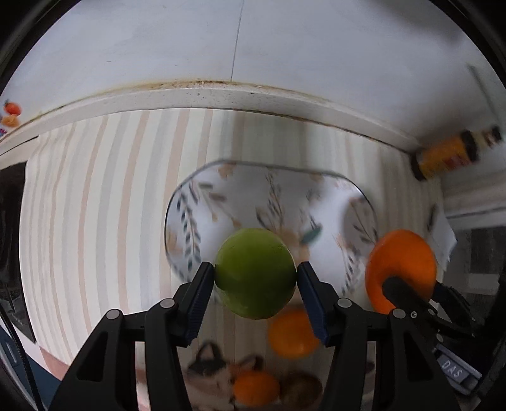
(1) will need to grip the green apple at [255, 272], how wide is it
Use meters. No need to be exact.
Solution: I'd say 0.05 m.
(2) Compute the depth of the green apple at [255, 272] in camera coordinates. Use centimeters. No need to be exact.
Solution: Looks like 10 cm.
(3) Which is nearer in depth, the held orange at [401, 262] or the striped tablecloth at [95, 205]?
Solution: The nearer one is the held orange.
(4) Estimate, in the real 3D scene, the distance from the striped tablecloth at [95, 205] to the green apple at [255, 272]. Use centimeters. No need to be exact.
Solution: Close to 25 cm.
